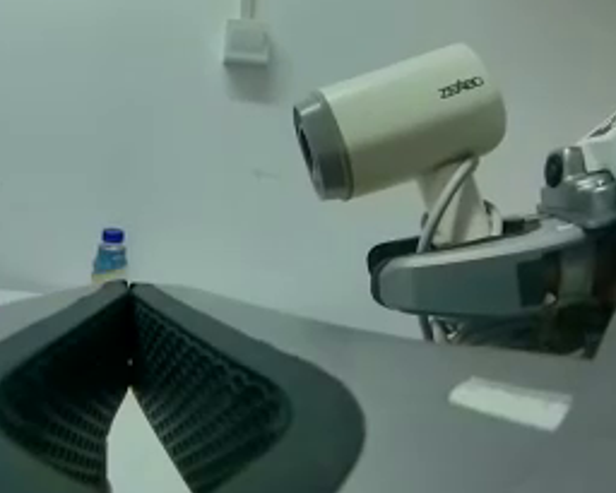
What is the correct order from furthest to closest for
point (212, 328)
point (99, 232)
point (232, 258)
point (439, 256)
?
point (232, 258) > point (99, 232) > point (439, 256) > point (212, 328)

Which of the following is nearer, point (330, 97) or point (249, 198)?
point (330, 97)

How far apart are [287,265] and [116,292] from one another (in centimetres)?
74.3

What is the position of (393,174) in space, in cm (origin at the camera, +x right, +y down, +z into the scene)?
(4.7, -3.7, 21.3)

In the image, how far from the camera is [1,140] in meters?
0.560

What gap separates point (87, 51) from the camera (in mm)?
574

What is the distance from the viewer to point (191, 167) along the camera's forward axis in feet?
2.353

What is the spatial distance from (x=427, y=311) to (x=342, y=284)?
0.714m

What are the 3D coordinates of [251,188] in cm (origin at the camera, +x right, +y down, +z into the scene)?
(-11.2, -11.7, 77.2)

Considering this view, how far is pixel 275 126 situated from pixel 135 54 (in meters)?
0.335

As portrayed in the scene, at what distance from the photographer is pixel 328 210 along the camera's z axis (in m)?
0.843

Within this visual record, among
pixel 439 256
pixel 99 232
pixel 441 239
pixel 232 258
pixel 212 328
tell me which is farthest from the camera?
pixel 232 258

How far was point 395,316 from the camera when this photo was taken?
97.4 cm

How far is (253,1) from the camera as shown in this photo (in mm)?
667

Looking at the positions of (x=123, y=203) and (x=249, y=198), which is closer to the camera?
(x=123, y=203)

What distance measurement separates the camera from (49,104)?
57.6 centimetres

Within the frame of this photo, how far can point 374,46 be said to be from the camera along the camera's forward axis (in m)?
0.789

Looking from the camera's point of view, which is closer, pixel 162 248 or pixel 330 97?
pixel 330 97

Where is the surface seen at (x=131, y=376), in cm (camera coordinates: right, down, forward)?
(-5.0, 4.3, 10.9)

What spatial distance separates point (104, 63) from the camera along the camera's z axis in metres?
0.594

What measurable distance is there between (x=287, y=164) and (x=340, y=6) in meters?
0.377

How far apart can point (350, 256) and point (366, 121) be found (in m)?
0.696

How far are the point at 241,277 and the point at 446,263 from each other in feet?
2.194
